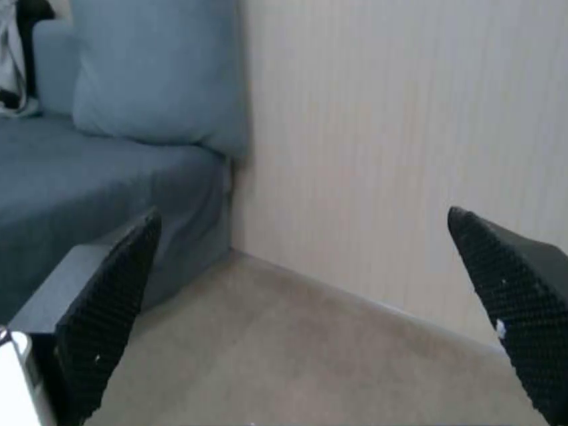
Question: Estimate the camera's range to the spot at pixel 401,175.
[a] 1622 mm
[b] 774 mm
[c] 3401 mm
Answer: b

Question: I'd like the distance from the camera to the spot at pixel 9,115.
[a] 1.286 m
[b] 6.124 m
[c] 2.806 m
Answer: a

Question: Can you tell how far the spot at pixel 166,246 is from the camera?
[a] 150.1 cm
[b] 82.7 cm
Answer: b

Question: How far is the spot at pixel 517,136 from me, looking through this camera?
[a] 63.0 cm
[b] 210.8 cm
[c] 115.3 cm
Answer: a

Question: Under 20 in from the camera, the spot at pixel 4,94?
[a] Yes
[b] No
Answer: b

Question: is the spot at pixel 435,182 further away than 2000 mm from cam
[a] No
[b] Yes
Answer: a

